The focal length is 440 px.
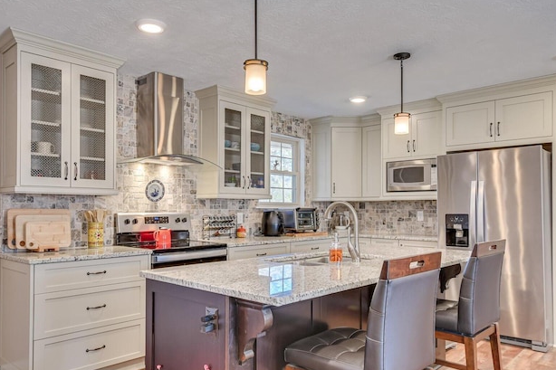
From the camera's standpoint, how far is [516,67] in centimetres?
353

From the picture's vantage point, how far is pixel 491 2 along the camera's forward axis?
2423 millimetres

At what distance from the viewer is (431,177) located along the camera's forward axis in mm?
4696

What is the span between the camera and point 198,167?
14.2 ft

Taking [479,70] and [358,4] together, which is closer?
[358,4]

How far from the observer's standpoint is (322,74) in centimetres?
376

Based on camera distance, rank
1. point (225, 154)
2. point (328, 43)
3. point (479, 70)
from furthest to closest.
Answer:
1. point (225, 154)
2. point (479, 70)
3. point (328, 43)

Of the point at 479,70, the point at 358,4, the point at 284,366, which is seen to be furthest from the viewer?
the point at 479,70

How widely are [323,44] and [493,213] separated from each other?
2.19m

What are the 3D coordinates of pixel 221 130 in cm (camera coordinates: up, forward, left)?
(52, 422, 54)

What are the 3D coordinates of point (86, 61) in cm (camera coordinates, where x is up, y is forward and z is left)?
(90, 323, 140)

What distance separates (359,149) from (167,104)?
260 cm

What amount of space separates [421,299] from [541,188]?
8.34ft

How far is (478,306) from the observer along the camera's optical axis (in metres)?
2.36

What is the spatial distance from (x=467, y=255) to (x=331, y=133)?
9.35 feet

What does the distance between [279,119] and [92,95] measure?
2.44 m

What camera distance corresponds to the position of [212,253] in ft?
12.1

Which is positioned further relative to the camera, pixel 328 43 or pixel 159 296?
pixel 328 43

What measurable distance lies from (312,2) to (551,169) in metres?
2.75

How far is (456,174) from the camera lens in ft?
13.6

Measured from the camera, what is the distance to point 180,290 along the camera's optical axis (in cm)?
201

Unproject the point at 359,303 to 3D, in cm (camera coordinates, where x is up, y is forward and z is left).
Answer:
(-69, 256, -48)
